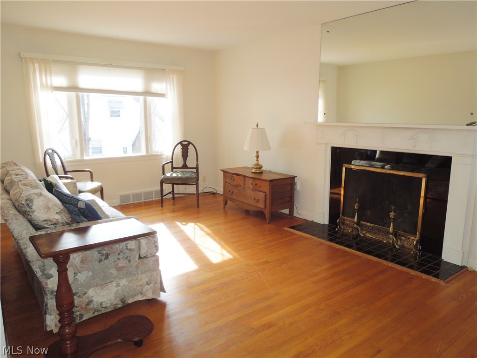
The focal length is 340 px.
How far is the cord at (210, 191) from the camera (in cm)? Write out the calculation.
Edges: (201, 189), (217, 192)
Actual span ≈ 27.1 cm
Span in pixels = √((217 − 201)² + (192 − 189)²) = 16 px
Depth = focal length × actual span ÷ span in pixels = 340 × 27.1 ÷ 16 = 575.9 cm
